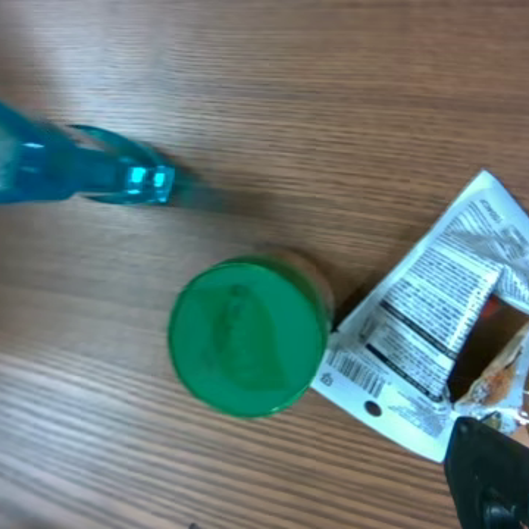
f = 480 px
The distance from the camera to the green jar at 253,310 comes out to 19.3 centimeters.
To grasp the green jar at 253,310, the gripper must open about 6.6 centimeters.
